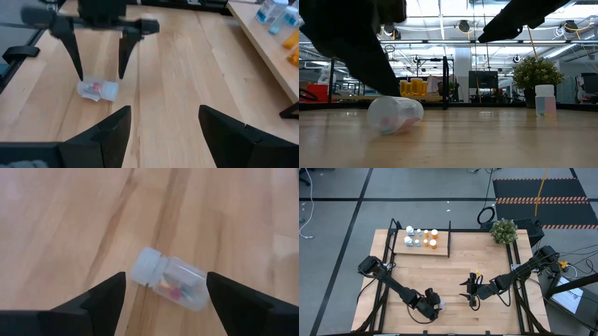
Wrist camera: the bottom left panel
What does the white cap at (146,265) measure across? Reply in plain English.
The span of the white cap at (146,265) from edge to edge is 1.9cm.

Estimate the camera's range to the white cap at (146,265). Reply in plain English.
The scene depth at the white cap at (146,265) is 13.7cm.

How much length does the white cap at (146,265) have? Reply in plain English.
A ruler laid along the white cap at (146,265) would read about 3.4cm.

